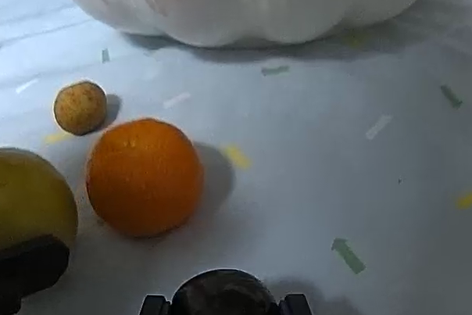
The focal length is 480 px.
Q1. If the large orange located at (145, 171) were nudged away from the picture's centre line, which way would it travel, right or left?
A1. Left.

Q2. Which way should a virtual pan shift the view, left or right, so that the large orange located at (145, 171) drifts toward the centre?
A2. Left.

